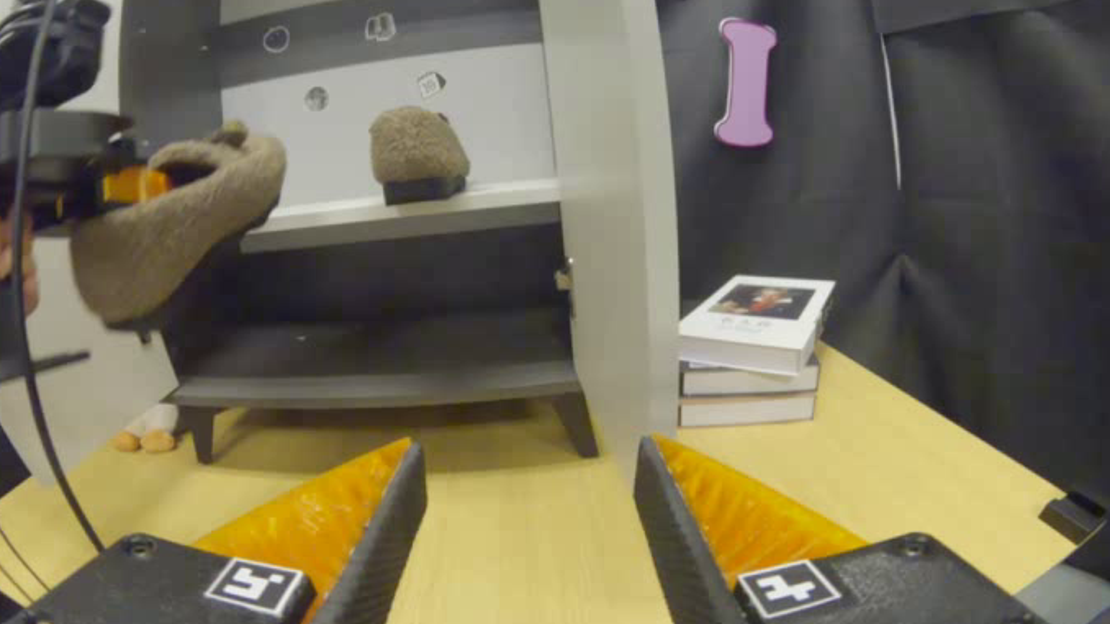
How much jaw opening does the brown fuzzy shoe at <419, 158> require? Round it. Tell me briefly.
Close to 3 inches.
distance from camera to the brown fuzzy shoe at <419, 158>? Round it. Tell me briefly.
16 inches, roughly.
